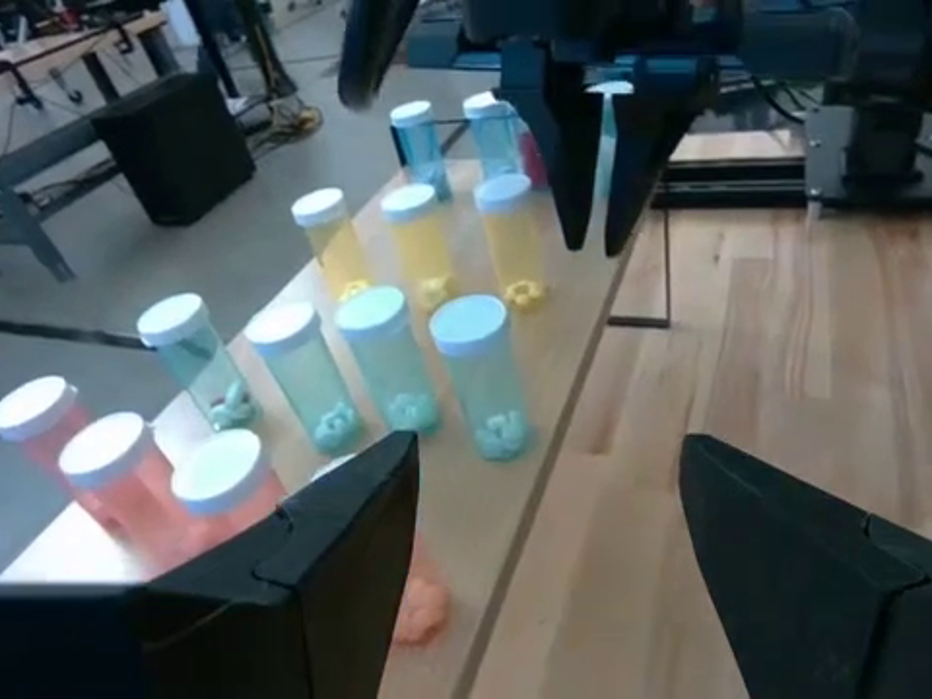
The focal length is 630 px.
**How far is the yellow bottle at 408,204 beyond where the jaws currently end, along the gripper axis?
[A] 50 centimetres [B] 31 centimetres [C] 20 centimetres [D] 12 centimetres**
C

**Tell me the sideways distance I'd have to cover to line up with the yellow bottle at 408,204.
[A] 5 centimetres left [B] 5 centimetres right**
A

**Straight-line distance, gripper fingertips to the white cap at 37,404?
[A] 21 centimetres [B] 14 centimetres**
A

